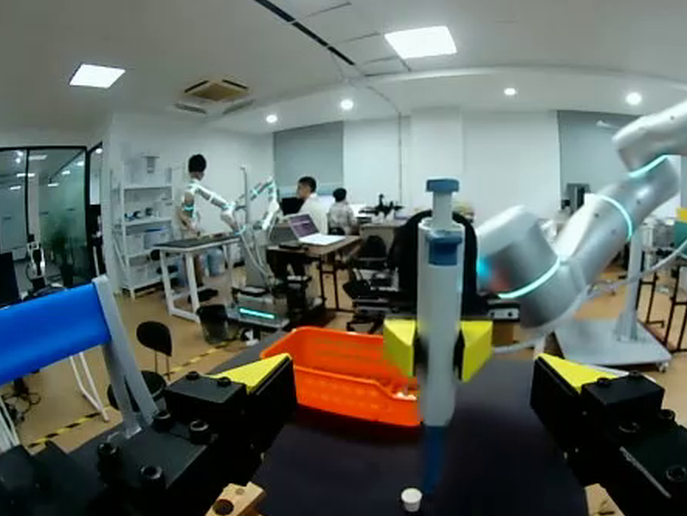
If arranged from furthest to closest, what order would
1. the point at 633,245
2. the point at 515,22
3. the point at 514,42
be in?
the point at 514,42 > the point at 515,22 > the point at 633,245

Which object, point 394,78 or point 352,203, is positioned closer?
point 394,78

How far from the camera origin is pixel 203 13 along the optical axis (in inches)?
74.53

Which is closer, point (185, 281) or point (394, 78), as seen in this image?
point (394, 78)

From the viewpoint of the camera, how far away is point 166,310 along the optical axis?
330.6 cm

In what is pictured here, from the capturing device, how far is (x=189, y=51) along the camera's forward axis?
2501mm

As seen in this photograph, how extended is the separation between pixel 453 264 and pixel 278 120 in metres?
5.92

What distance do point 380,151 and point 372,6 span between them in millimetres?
3494

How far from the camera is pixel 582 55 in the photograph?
2233mm

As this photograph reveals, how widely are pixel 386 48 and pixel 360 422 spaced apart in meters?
3.36

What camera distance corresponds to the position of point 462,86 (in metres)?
3.54

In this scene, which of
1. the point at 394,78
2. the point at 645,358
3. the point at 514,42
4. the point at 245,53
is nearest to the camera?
the point at 645,358

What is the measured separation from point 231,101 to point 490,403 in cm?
487.2

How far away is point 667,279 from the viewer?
2669 millimetres

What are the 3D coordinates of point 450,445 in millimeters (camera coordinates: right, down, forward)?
(139, 273, 399)

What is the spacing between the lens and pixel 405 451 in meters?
0.40

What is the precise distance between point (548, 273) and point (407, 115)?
5.46m

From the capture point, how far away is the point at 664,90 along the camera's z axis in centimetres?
212.5

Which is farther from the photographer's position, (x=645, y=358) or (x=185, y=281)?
(x=185, y=281)

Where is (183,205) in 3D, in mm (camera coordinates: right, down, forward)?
(-1464, -441, 2707)

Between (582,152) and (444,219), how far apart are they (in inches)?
217.71

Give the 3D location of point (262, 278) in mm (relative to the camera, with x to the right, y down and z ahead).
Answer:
(-763, 192, 3039)

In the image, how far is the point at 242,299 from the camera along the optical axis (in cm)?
280.6
